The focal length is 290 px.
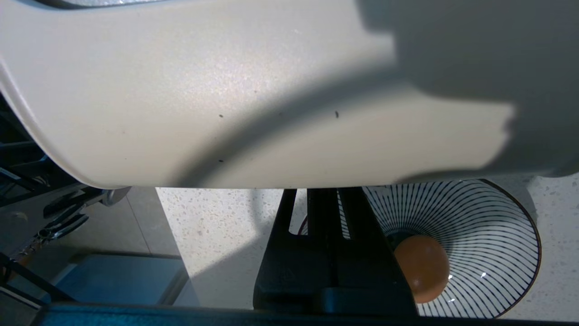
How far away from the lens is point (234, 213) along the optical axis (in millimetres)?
278

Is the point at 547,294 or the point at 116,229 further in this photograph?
the point at 116,229

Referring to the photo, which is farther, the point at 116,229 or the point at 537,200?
the point at 116,229

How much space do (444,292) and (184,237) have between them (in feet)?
0.833

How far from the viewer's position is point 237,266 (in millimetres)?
316

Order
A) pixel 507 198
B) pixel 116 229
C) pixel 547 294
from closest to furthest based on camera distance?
pixel 507 198
pixel 547 294
pixel 116 229

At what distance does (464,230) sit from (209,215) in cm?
22.0

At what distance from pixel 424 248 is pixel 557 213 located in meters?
0.115

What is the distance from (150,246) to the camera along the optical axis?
1711mm

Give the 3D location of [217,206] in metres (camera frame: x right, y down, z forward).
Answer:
(-0.069, 0.041, 0.279)

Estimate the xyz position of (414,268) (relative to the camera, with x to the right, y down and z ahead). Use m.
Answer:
(0.085, 0.072, 0.200)

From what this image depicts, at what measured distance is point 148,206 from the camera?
1547 mm

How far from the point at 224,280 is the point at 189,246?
2.26 inches

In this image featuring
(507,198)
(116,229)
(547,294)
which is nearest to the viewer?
(507,198)

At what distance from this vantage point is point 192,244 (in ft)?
1.031

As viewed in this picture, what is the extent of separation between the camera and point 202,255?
319 millimetres

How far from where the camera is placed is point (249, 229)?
285mm

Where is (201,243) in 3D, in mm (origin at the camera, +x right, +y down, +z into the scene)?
(-94, 86, 310)

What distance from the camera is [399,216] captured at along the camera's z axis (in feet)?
0.716

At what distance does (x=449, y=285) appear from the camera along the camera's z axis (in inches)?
9.45

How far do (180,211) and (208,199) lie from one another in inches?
1.56

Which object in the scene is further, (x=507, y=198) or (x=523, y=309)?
(x=523, y=309)

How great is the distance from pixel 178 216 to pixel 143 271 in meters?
1.642
